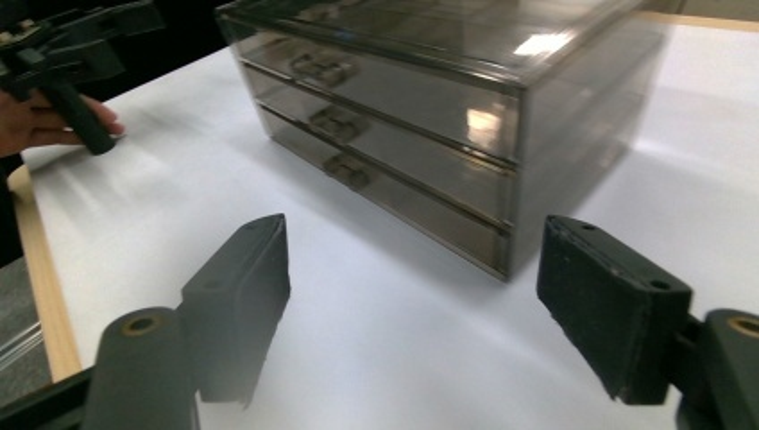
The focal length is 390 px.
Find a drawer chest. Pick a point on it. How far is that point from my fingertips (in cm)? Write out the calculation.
Where the fingertips would meet: pixel (409, 237), depth ≈ 11.2 cm
Drawer chest: pixel (459, 103), depth ≈ 14.6 cm
Ahead = object depth − fingertip depth = 14.6 − 11.2 = 3.4 cm
Right of the fingertips ≈ 2.1 cm
Down from the fingertips ≈ -4.8 cm
Total distance = √(ahead² + right² + down²) = √(3.4² + 2.1² + (-4.8)²) = 6.2 cm
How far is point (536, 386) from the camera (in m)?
0.16
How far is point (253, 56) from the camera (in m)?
0.26
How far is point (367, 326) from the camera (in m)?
0.19
